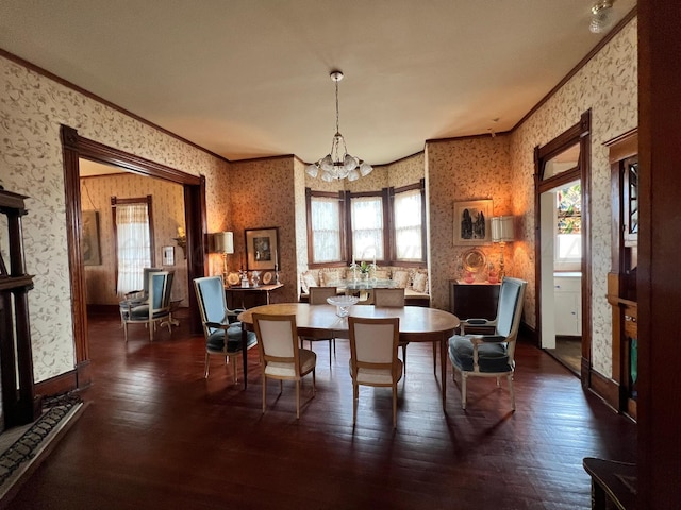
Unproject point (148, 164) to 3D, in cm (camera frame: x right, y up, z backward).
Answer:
(-248, 118, -402)

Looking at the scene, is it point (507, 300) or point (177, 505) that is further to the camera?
point (507, 300)

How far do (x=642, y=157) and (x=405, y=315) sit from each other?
7.71 ft

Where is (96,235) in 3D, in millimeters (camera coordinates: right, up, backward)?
(-5388, 434, -6863)

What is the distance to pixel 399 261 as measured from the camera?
6.27m

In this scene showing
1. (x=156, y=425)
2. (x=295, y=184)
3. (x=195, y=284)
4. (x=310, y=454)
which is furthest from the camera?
(x=295, y=184)

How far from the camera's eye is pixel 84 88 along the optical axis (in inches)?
125

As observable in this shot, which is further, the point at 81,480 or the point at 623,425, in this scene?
the point at 623,425

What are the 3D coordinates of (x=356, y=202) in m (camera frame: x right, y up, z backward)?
(0.35, 1.12, -6.60)

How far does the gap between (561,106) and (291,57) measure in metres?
2.88

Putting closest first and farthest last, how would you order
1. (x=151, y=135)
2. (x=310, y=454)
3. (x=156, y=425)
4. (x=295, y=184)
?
(x=310, y=454)
(x=156, y=425)
(x=151, y=135)
(x=295, y=184)

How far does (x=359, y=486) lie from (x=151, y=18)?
338cm

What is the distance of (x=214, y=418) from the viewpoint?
8.49 ft

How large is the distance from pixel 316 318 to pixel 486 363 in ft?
4.99

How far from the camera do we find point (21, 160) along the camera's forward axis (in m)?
2.69

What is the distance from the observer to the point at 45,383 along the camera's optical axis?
2.85 meters

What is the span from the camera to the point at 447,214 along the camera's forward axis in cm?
498

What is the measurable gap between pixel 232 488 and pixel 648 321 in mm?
2136

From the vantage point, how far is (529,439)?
220cm

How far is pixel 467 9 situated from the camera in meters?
2.19

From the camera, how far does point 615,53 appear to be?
8.17 ft

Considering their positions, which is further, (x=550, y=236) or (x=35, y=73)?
(x=550, y=236)

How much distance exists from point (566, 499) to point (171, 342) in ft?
16.0
